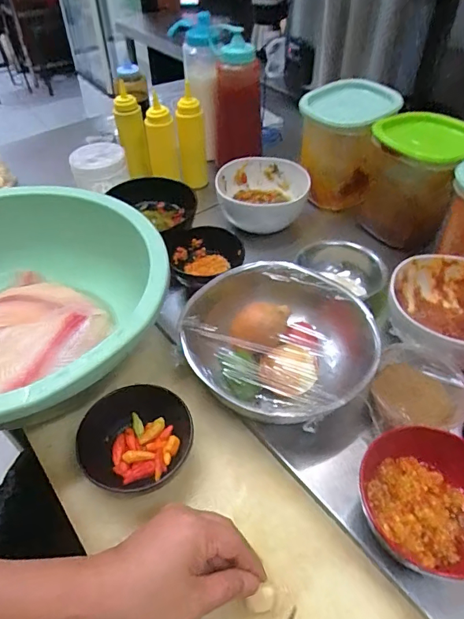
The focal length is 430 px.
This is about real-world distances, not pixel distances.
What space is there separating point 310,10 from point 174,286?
29.68 inches

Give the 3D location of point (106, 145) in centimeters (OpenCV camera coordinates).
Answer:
(-20.5, -26.8, 70.9)

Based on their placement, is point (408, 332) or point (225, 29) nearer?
point (408, 332)

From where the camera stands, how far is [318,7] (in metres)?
0.95

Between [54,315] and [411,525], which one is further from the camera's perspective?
[54,315]

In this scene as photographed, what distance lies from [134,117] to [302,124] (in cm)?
27.8

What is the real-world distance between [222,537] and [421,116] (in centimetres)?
65.7

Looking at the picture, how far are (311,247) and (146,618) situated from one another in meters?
0.48

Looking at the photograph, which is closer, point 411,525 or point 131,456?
point 411,525

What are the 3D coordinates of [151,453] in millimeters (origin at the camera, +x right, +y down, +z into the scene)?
(-81, 145, 437)

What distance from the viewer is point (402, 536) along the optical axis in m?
0.38

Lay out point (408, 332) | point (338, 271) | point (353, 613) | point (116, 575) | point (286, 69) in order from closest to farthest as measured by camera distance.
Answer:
1. point (116, 575)
2. point (353, 613)
3. point (408, 332)
4. point (338, 271)
5. point (286, 69)

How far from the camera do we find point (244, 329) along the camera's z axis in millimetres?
529

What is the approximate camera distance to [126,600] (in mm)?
298

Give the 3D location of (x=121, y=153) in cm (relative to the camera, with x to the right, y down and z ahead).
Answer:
(-18.0, -25.3, 70.5)

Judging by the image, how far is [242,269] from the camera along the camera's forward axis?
1.852ft

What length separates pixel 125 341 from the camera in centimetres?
40.5

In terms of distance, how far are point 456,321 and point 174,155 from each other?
1.822 ft

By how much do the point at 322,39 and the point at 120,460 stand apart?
0.99 m

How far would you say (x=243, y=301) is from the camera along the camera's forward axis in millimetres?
541

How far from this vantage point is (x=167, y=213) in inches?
27.80

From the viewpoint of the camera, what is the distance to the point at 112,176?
680 millimetres

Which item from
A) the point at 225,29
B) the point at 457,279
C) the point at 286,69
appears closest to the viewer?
the point at 457,279
